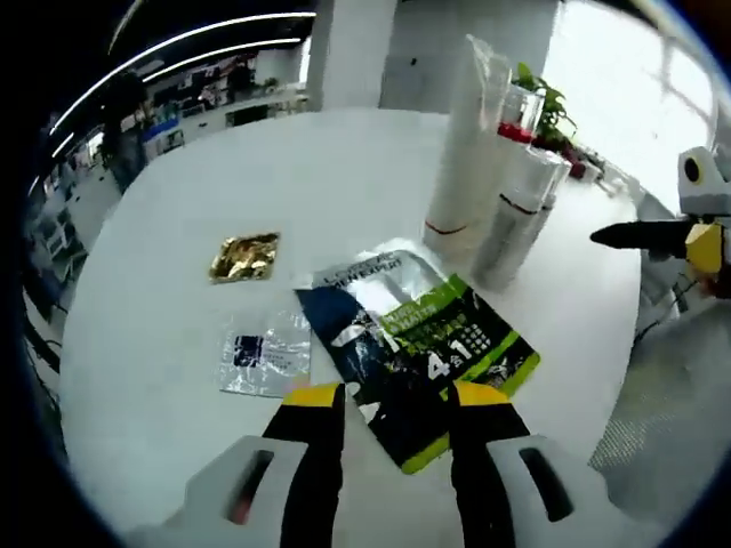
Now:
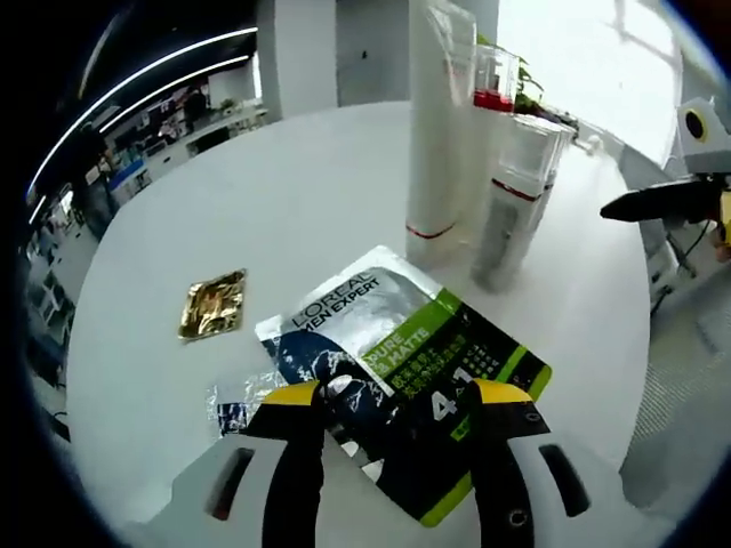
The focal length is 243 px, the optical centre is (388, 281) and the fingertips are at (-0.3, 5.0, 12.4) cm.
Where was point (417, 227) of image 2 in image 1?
[434, 224]
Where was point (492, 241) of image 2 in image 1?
[490, 245]
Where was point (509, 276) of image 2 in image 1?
[504, 278]
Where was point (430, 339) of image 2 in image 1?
[435, 314]
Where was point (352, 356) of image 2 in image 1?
[369, 315]
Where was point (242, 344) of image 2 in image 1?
[270, 291]
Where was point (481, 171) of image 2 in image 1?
[495, 187]
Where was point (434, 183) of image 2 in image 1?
[454, 190]
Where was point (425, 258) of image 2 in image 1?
[440, 249]
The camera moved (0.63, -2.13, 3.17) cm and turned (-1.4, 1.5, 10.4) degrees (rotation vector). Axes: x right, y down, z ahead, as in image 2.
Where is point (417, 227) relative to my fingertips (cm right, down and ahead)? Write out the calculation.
Match in image 1: (434, 224)
Lens distortion: too large to triangulate
Depth ≈ 15.7 cm
Right of the camera = (x − centre x) × depth ÷ focal length = (417 − 388) × 15.7 ÷ 243 = 1.9 cm
Down from the camera = (y − centre y) × depth ÷ focal length = (227 − 281) × 15.7 ÷ 243 = -3.5 cm
From the fingertips = (right, down, depth) − fingertips = (1.9, -3.5, 15.7) − (-0.3, 5.0, 12.4) = (2.2, -8.5, 3.3) cm
Would the fingertips close on that exact spot? no
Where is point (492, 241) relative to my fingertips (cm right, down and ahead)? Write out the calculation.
Match in image 1: (490, 245)
Lens distortion: too large to triangulate
Depth ≈ 13.8 cm
Right of the camera ≈ 6.4 cm
Down from the camera ≈ -2.5 cm
From the fingertips = (right, down, depth) − fingertips = (6.4, -2.5, 13.8) − (-0.3, 5.0, 12.4) = (6.7, -7.5, 1.4) cm
Would the fingertips close on that exact spot? no
